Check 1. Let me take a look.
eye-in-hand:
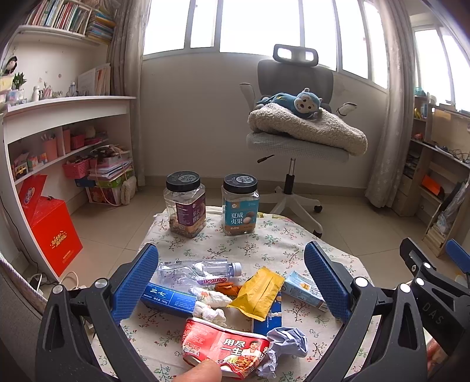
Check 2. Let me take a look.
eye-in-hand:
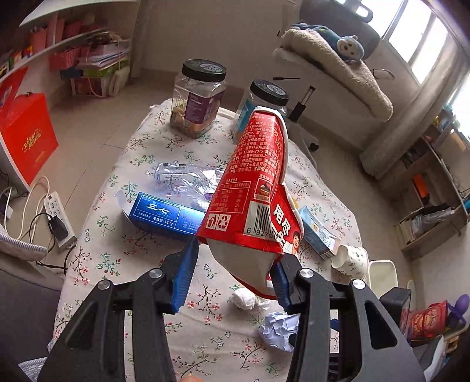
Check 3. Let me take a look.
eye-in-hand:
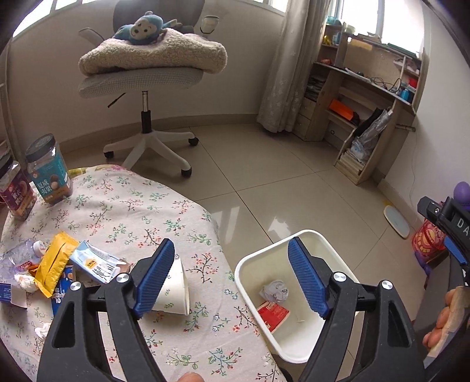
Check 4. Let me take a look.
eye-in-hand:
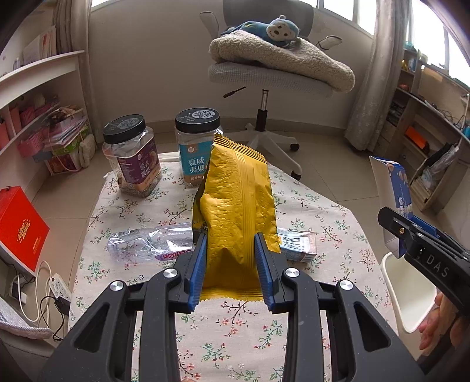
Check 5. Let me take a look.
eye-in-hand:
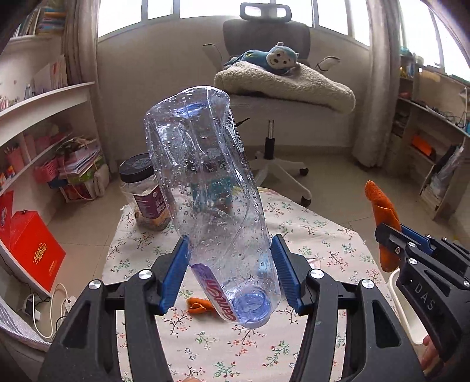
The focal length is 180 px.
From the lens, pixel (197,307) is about 0.256m away.
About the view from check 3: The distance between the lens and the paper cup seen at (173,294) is 0.198m.
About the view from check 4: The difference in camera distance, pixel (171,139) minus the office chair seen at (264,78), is 0.611m.
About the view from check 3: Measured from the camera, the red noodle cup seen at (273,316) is 0.408m away.
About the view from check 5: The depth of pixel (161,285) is 0.068m.
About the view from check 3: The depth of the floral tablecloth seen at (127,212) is 0.333m.
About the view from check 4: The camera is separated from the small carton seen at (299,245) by 0.287m.
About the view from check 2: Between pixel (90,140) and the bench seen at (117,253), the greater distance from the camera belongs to pixel (90,140).
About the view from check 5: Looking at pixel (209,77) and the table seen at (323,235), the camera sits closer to the table seen at (323,235).
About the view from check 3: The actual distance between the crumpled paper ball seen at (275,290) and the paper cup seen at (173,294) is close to 0.341m.
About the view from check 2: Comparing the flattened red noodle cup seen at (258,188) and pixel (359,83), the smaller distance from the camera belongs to the flattened red noodle cup seen at (258,188).
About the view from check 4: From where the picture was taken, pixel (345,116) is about 1.264m away.
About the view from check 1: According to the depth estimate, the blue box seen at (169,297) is 0.267m from the camera.
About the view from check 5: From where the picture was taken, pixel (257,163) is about 0.960m away.
